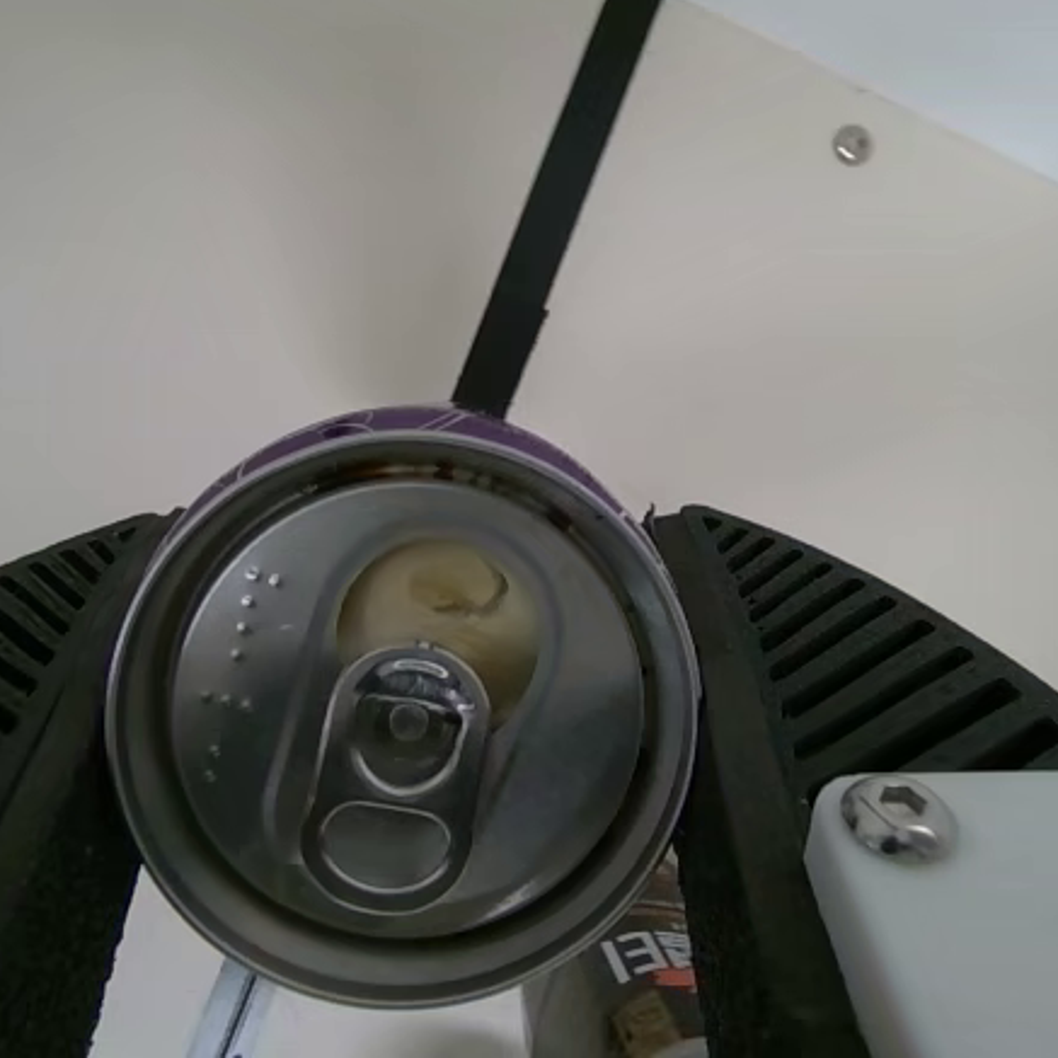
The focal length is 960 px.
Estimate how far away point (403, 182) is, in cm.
30.5
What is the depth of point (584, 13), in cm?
31.2
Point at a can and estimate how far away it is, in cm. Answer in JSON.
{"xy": [403, 717], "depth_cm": 8.6}
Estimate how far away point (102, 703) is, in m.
0.088
